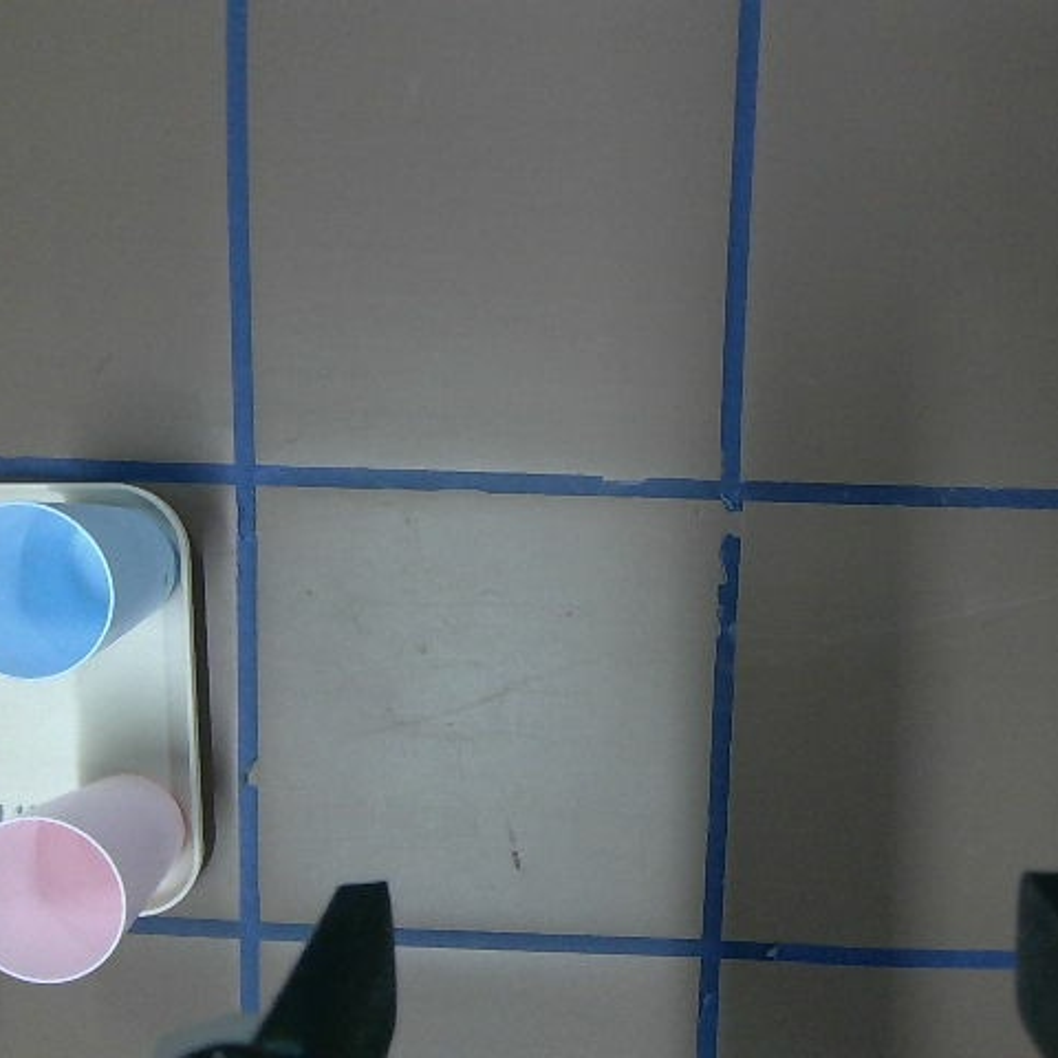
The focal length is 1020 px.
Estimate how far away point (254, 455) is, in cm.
50.4
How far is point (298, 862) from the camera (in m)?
0.531
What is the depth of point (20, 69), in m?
0.481
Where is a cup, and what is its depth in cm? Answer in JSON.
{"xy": [54, 882], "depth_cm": 47.6}
